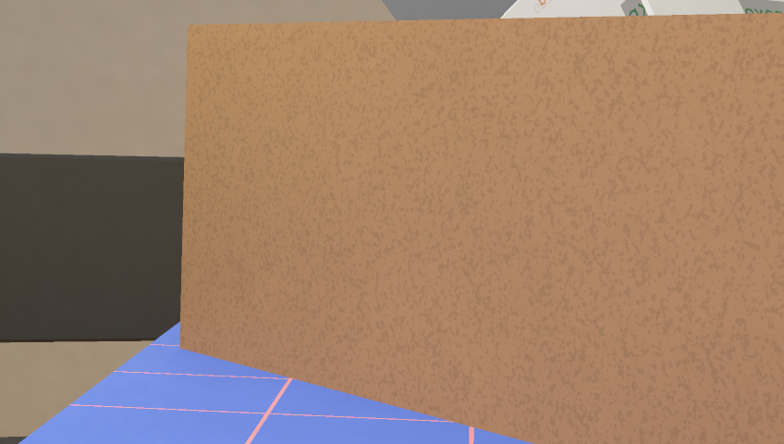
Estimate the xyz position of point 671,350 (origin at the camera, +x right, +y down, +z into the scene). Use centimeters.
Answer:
(4.5, 2.1, 26.9)

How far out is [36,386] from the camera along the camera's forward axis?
3.670m

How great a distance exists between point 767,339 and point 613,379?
3.4cm

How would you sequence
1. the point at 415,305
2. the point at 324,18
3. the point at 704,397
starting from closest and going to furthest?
1. the point at 704,397
2. the point at 415,305
3. the point at 324,18

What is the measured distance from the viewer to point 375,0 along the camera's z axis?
3220mm

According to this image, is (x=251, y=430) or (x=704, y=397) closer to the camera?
(x=704, y=397)

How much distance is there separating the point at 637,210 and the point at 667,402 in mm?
32

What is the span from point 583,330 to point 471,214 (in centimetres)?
3.5

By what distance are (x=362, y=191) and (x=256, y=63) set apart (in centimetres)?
4.7

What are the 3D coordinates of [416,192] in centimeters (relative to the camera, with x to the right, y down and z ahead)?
(0.5, -0.6, 31.9)

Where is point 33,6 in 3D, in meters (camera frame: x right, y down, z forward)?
(-0.779, -0.468, 3.618)

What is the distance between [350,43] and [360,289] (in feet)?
0.163

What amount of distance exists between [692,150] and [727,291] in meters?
0.023

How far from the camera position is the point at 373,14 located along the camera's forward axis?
10.576 ft

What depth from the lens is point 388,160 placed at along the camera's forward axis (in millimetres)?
325

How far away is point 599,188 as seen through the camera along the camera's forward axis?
11.05 inches

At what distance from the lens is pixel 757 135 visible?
0.834 ft

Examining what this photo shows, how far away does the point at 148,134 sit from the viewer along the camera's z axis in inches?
137.46

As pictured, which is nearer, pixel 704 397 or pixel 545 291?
pixel 704 397

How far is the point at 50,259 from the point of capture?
2.270m

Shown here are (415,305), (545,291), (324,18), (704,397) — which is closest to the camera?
(704,397)

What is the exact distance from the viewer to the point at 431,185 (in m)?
0.315

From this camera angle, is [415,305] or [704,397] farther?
[415,305]
